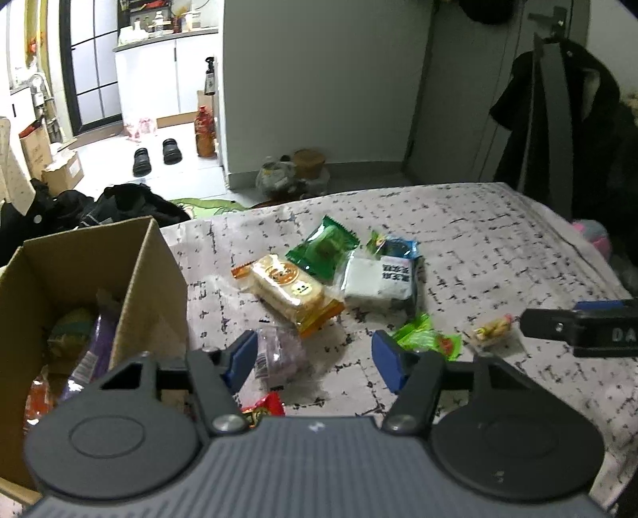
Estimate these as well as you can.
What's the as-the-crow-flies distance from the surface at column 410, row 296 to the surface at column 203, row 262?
21.2 cm
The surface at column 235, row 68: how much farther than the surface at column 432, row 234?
58.3 cm
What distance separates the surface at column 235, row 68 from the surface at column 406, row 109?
83.2 cm
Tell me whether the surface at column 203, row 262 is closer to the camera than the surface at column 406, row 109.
yes
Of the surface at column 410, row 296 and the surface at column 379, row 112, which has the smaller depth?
the surface at column 410, row 296
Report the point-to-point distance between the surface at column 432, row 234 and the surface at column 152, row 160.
170.6 cm
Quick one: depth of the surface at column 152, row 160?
149.6 cm
